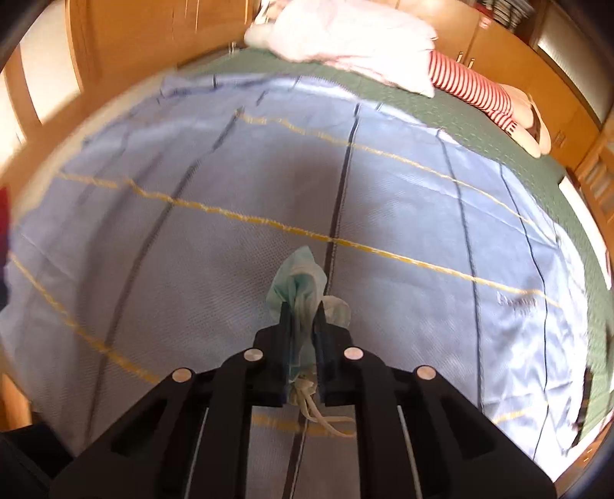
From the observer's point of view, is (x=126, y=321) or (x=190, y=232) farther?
(x=190, y=232)

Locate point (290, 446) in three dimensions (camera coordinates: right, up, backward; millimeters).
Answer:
(-9, -131, -117)

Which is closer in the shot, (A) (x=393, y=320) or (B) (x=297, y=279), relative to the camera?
(B) (x=297, y=279)

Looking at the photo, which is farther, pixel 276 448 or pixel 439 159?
pixel 439 159

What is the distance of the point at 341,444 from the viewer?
0.393 feet

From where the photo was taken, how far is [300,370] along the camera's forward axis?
111 millimetres

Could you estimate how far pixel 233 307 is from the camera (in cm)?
16.3

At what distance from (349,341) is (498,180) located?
1.441ft

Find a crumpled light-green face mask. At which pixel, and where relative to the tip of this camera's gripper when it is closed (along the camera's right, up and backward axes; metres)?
(301,284), offset (-0.002, 0.019, 0.008)

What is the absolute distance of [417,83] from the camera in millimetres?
471

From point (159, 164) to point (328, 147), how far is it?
0.677 feet

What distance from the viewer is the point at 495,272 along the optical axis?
20.6 cm

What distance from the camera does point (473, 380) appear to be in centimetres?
14.5

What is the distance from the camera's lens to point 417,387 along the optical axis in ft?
0.196

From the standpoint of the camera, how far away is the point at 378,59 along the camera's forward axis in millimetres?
441

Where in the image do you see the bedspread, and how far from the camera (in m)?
(403,214), 0.228 m

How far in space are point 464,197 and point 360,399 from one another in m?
0.310

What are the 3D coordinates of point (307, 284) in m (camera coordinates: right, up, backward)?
(0.002, -0.017, -0.121)

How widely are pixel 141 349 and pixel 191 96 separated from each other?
1.325 ft
